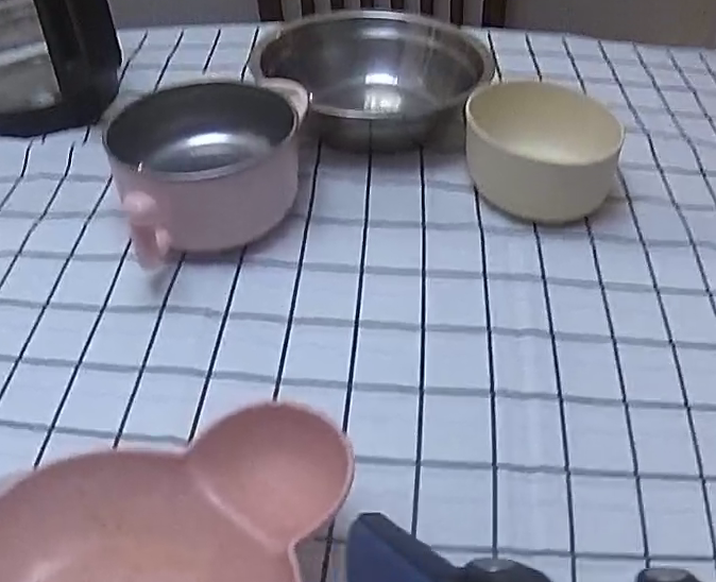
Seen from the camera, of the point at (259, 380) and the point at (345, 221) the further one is the point at (345, 221).
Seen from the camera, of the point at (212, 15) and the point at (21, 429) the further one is the point at (212, 15).
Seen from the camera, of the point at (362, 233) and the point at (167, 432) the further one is the point at (362, 233).
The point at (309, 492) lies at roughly 12 inches from the camera.
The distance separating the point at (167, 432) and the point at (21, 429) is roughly 3 inches.
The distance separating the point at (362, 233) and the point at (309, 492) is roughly 9 inches.
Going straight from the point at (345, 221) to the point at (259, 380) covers 6 inches.
